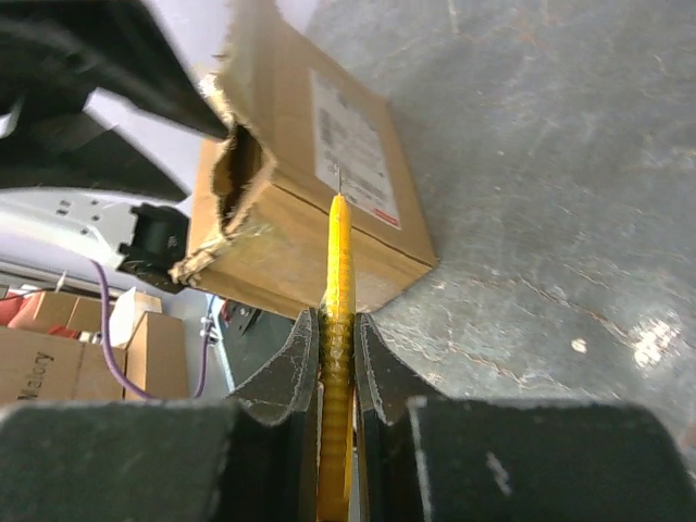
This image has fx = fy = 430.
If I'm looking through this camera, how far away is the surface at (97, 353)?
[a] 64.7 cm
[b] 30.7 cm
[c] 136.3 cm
[a] 64.7 cm
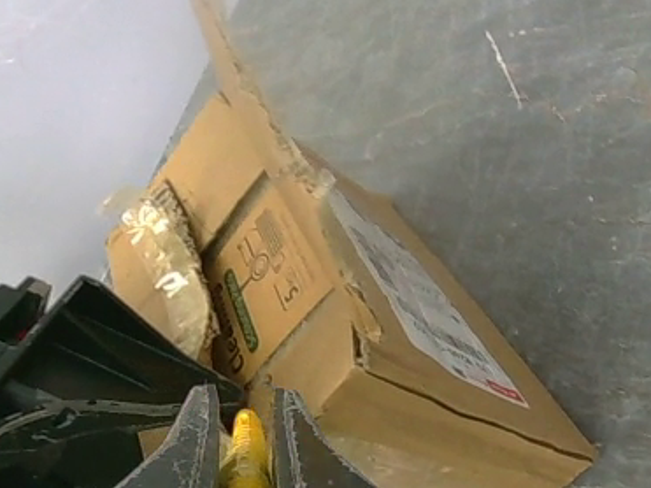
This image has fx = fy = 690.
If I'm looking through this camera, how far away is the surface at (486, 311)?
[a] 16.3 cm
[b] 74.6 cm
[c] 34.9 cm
[c] 34.9 cm
